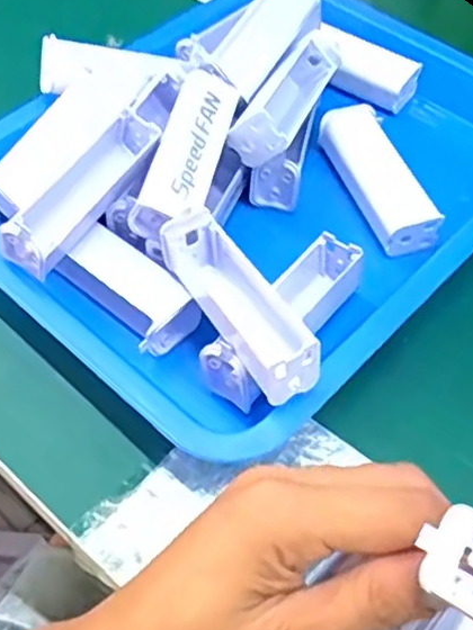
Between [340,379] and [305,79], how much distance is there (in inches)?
8.51

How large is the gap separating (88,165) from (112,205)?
0.086 ft

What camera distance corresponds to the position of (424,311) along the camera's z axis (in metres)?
0.42

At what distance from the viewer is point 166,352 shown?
1.261 ft

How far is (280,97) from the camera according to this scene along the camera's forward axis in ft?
1.49

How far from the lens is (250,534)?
0.23 metres

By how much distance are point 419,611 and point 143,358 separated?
19.9 cm

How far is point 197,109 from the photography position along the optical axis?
405 millimetres

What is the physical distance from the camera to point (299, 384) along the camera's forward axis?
32.2cm

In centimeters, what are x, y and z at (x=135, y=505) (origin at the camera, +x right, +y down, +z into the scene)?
(-4.6, 8.8, 34.0)

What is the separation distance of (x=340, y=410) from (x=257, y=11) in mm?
257

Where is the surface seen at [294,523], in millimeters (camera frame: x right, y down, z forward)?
(18, 64, 228)

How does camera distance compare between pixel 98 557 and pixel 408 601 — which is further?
pixel 98 557

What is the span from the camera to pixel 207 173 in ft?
1.28

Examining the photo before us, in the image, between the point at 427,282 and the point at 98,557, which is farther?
the point at 427,282

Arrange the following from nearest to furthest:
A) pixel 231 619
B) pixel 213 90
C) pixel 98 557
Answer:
pixel 231 619 → pixel 98 557 → pixel 213 90

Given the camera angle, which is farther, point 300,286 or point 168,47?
point 168,47

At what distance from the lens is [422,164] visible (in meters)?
0.47

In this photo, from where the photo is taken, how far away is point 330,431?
0.36 metres

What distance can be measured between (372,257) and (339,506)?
223 millimetres

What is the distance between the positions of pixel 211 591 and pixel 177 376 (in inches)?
6.91

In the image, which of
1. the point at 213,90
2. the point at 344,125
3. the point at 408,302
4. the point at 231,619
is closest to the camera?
the point at 231,619

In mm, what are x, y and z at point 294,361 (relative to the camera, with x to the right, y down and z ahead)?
(24, 19, 309)
